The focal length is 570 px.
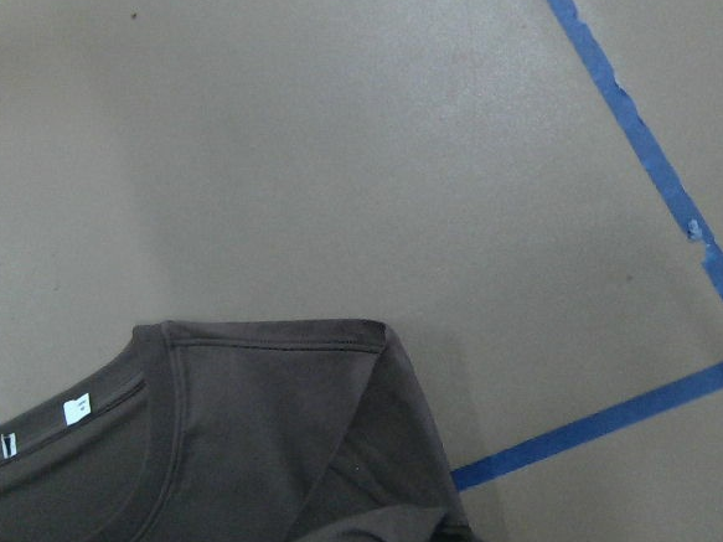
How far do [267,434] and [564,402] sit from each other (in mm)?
146

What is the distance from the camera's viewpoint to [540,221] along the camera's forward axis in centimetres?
27.2

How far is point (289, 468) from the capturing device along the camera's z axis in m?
0.29

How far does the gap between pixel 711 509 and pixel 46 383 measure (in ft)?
1.15

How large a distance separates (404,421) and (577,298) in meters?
0.10

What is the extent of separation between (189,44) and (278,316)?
0.578 ft

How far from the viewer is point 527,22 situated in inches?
11.30

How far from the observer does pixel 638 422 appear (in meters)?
0.25

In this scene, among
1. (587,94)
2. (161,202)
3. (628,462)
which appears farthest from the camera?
(161,202)

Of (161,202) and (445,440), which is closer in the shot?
(445,440)

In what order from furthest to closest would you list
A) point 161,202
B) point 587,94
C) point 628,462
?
1. point 161,202
2. point 587,94
3. point 628,462

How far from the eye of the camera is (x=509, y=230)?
10.87 inches

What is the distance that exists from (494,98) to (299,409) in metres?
0.18

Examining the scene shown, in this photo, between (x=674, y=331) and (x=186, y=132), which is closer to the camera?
(x=674, y=331)

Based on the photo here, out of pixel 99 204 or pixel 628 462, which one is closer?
pixel 628 462

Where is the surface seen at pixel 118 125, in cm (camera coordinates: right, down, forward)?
(-14.9, -8.9, 35.0)

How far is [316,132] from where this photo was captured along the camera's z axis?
31.1cm

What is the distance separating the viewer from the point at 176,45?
13.61 inches

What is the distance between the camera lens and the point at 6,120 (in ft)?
1.23

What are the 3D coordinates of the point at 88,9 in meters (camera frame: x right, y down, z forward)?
(-0.177, -0.170, 0.369)

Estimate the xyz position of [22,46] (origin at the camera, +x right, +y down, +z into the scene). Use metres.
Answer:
(-0.228, -0.151, 0.381)

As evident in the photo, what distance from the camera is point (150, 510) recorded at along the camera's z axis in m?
0.31

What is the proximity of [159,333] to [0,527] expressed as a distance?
15.4 cm
